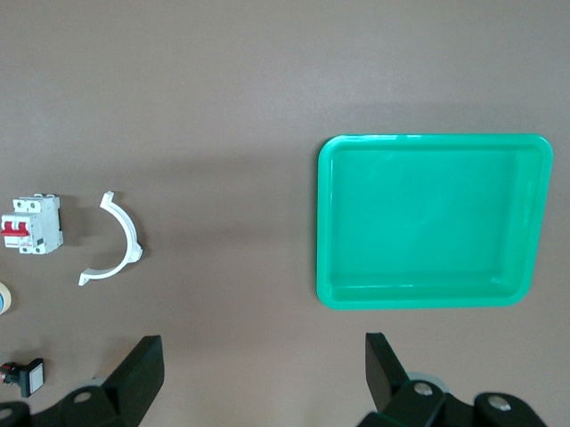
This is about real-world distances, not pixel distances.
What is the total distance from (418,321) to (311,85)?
1.347ft

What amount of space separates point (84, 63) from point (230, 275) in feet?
1.185

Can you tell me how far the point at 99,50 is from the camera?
0.458 metres

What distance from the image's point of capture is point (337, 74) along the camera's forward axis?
18.64 inches

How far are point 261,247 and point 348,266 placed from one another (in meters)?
0.140

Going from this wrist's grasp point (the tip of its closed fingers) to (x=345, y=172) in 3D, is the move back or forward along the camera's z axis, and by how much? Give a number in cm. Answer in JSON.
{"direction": "forward", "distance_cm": 34.2}

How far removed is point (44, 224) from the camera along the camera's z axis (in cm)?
47.4

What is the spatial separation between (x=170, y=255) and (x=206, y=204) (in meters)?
0.100

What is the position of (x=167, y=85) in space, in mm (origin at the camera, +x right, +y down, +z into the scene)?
(-164, -178, 471)

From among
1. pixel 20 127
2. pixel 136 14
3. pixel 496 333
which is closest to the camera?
pixel 136 14

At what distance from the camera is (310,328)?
1.859 ft

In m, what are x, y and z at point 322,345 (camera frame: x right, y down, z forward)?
(0.060, 0.219, 0.575)

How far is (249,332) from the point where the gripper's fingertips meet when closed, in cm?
42.6

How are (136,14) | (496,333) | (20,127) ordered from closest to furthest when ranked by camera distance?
1. (136,14)
2. (20,127)
3. (496,333)

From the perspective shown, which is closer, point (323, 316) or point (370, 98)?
point (370, 98)

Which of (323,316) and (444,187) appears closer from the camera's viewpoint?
(444,187)

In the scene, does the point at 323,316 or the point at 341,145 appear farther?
the point at 323,316

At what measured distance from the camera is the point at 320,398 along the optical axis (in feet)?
1.970

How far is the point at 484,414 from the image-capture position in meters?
0.092

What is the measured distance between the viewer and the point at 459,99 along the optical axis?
1.592ft

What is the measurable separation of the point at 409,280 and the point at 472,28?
0.373 meters

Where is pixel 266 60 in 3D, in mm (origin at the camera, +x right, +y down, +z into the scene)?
(-28, -211, 467)

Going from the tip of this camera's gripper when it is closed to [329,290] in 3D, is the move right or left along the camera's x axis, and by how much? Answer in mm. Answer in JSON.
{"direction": "right", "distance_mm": 75}

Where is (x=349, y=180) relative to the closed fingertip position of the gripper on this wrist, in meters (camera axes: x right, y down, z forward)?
(0.103, -0.111, 0.345)

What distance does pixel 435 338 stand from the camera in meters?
0.576

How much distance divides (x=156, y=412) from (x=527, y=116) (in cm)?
76.4

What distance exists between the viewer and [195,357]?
57.4cm
